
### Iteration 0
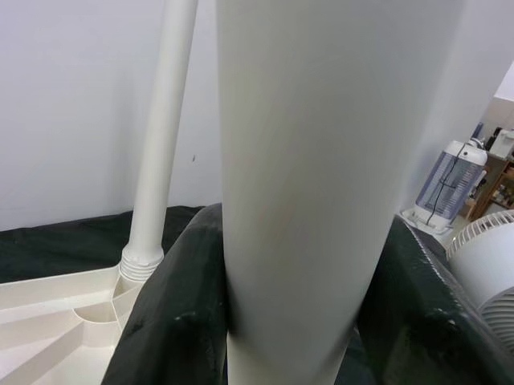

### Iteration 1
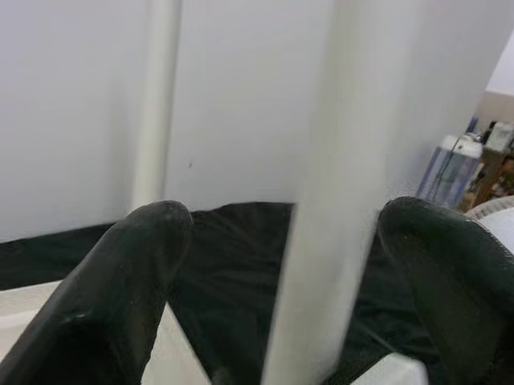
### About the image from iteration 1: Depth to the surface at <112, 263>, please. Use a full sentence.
From where the picture was taken, the surface at <112, 263> is about 2.5 in away.

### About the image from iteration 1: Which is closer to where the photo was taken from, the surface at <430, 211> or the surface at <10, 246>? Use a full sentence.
Of the surface at <430, 211> and the surface at <10, 246>, the one in front from the camera's view is the surface at <430, 211>.

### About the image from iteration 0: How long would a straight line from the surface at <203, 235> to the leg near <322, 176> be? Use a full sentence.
Measured in 3D, the distance from the surface at <203, 235> to the leg near <322, 176> is 1.1 in.

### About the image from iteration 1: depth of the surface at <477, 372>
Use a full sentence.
The surface at <477, 372> lies at roughly 2.5 in from the camera.

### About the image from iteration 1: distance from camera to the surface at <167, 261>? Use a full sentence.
The depth of the surface at <167, 261> is 3.2 in.

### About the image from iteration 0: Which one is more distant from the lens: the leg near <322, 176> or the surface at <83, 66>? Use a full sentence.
Of the leg near <322, 176> and the surface at <83, 66>, the one sitting further away is the surface at <83, 66>.

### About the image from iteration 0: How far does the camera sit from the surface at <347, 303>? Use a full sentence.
Seen from the camera, the surface at <347, 303> lies at a depth of 2.5 in.

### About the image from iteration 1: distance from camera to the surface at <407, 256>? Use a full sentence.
Seen from the camera, the surface at <407, 256> lies at a depth of 3.3 in.

